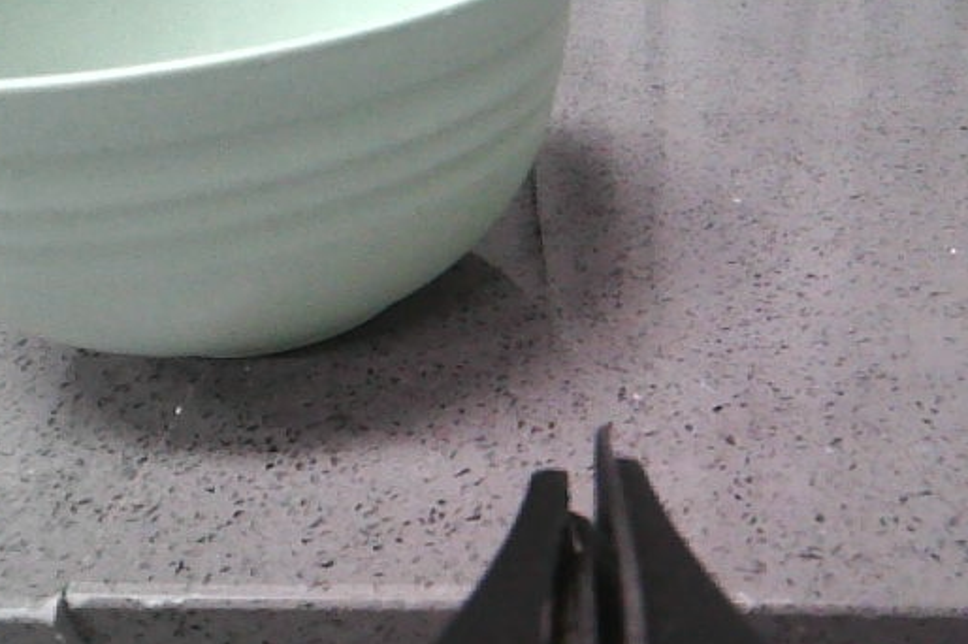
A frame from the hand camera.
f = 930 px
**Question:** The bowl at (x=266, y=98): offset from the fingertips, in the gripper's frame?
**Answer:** 0.058 meters to the left, 0.043 meters up and 0.069 meters forward

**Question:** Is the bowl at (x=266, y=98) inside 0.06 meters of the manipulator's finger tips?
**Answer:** No

